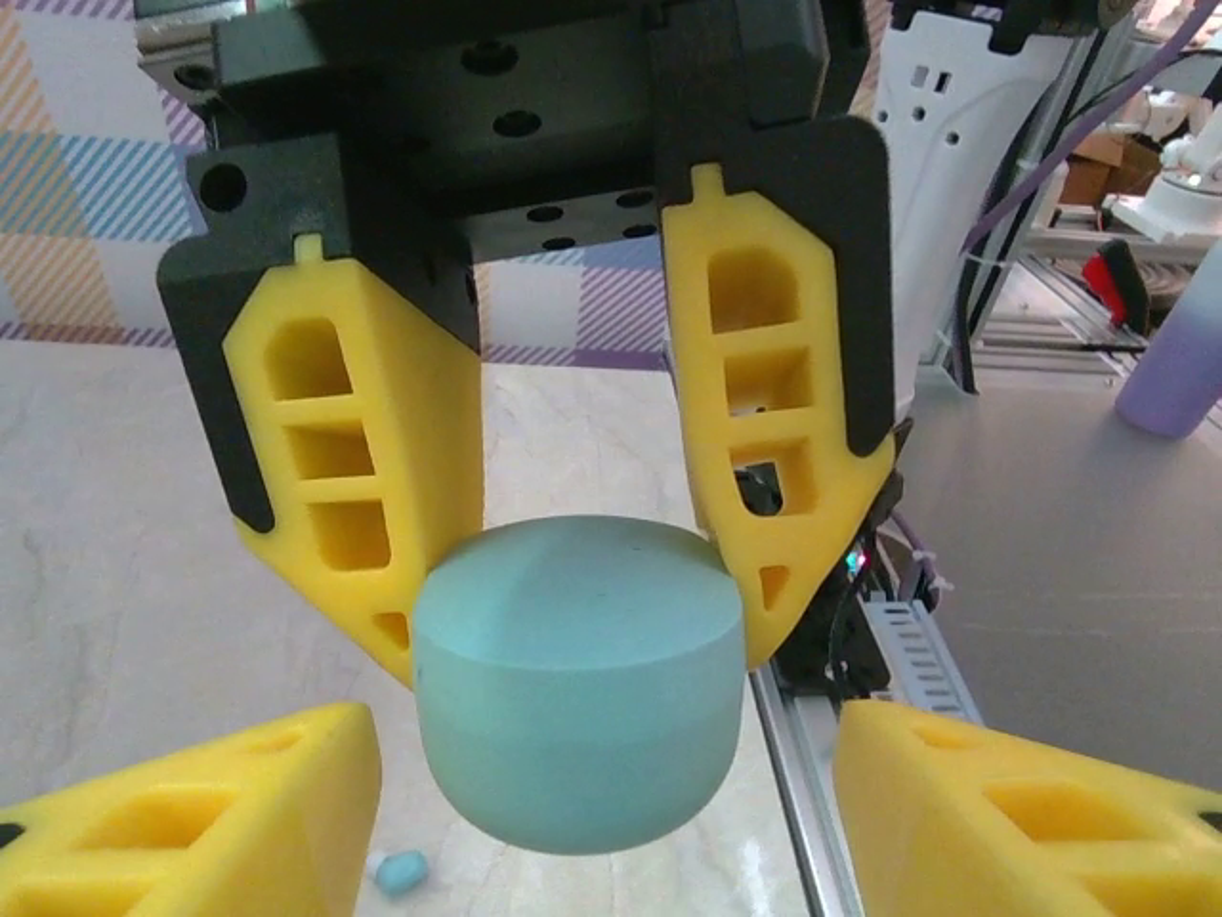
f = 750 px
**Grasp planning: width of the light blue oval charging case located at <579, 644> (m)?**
About 0.036 metres

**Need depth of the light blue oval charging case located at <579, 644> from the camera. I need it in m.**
About 0.078 metres

